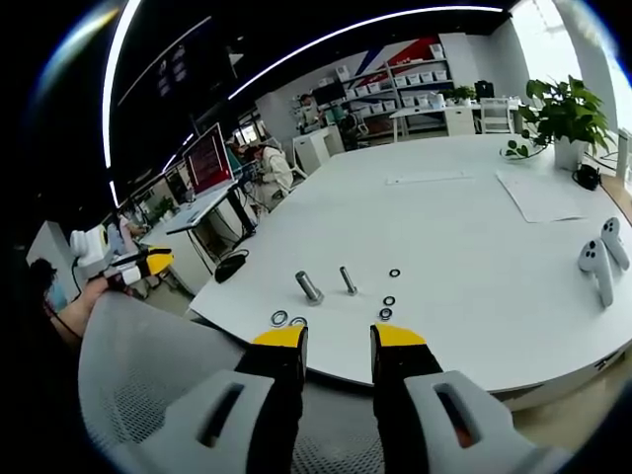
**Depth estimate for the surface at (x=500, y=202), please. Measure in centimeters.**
38.4 cm

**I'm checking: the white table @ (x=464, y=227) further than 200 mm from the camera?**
yes

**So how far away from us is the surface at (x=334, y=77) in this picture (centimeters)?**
484.6 cm

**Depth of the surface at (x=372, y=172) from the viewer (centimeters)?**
81.2 cm

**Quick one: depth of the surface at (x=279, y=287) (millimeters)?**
429 mm

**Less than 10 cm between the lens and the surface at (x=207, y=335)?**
no

